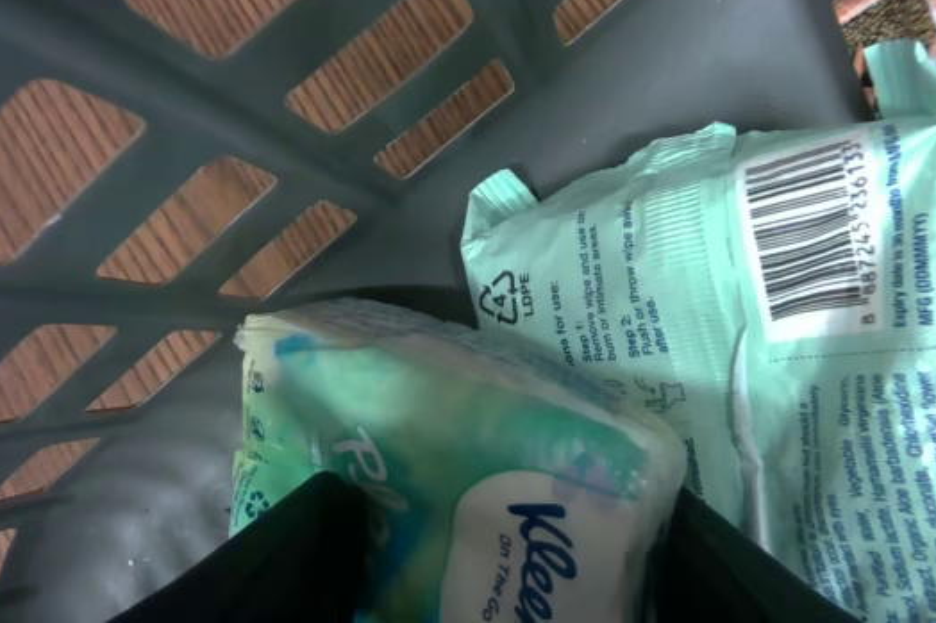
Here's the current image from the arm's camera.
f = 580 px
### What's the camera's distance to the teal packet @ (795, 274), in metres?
0.074 metres

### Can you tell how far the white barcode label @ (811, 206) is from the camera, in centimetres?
7.2 centimetres

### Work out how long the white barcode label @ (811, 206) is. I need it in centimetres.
2.4 centimetres

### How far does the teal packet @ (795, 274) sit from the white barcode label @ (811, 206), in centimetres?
0.9 centimetres

